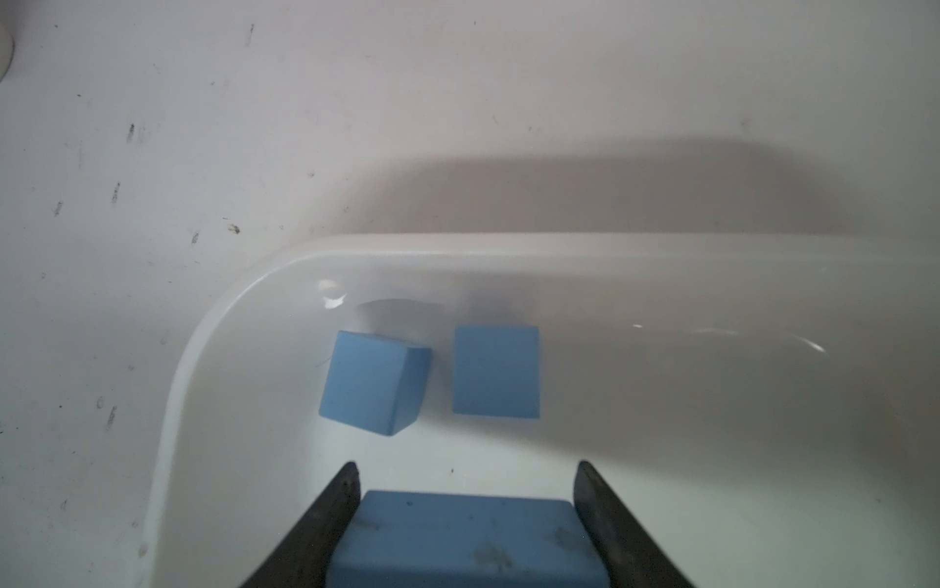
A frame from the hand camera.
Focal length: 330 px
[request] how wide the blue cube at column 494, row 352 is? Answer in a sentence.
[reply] The width across the blue cube at column 494, row 352 works out to 2.9 cm.
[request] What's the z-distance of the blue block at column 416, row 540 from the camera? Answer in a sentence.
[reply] Judging by eye, the blue block at column 416, row 540 is 7.8 cm from the camera.
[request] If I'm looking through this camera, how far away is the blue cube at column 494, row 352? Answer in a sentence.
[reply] In camera coordinates, the blue cube at column 494, row 352 has a depth of 11.5 cm.
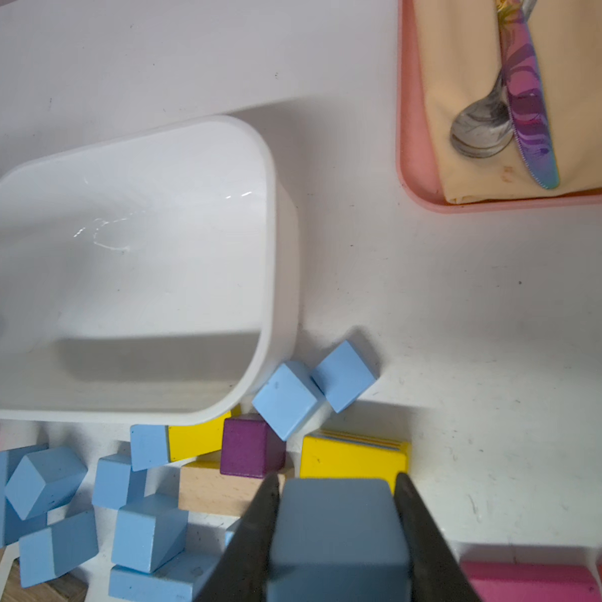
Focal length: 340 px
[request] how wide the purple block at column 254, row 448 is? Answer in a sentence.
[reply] The width across the purple block at column 254, row 448 works out to 3.8 cm.
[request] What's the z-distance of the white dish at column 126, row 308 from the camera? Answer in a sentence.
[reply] Judging by eye, the white dish at column 126, row 308 is 27.3 cm from the camera.
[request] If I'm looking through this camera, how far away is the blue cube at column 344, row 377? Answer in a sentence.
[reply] In camera coordinates, the blue cube at column 344, row 377 has a depth of 20.1 cm.
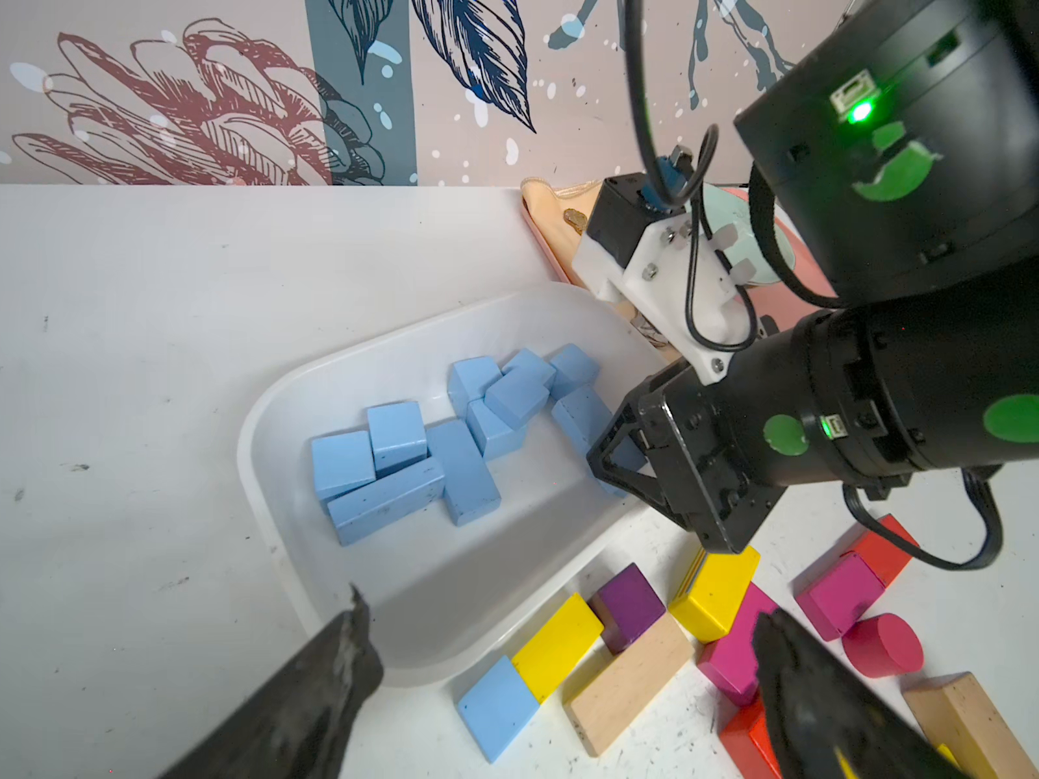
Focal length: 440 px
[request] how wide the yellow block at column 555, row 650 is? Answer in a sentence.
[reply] The width across the yellow block at column 555, row 650 works out to 2.5 cm.
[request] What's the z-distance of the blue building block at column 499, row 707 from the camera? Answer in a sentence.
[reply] Judging by eye, the blue building block at column 499, row 707 is 20.9 cm from the camera.
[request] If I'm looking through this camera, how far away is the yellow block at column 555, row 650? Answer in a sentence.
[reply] In camera coordinates, the yellow block at column 555, row 650 has a depth of 23.2 cm.
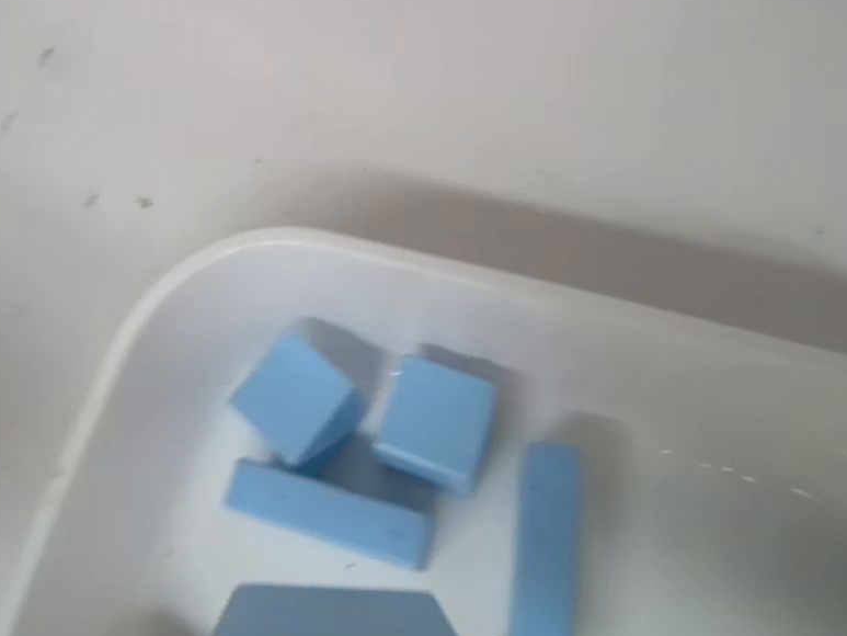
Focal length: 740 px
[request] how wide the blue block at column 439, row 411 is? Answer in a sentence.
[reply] The width across the blue block at column 439, row 411 works out to 3.1 cm.
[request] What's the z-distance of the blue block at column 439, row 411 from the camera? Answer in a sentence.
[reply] Judging by eye, the blue block at column 439, row 411 is 22.2 cm from the camera.
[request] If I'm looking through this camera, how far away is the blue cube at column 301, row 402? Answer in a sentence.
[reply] In camera coordinates, the blue cube at column 301, row 402 has a depth of 22.9 cm.
